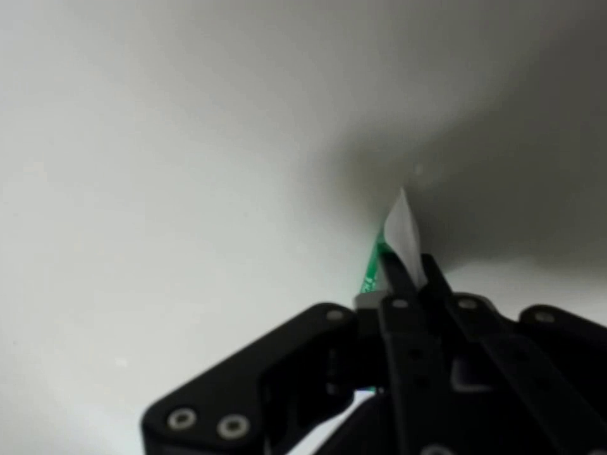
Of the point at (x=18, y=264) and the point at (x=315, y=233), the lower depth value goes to the point at (x=315, y=233).
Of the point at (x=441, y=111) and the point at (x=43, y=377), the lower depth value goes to the point at (x=441, y=111).
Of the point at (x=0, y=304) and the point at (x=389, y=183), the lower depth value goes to the point at (x=389, y=183).
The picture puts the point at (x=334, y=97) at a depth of 16.6 centimetres.
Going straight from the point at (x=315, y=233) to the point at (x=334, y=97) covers 5.8 centimetres.
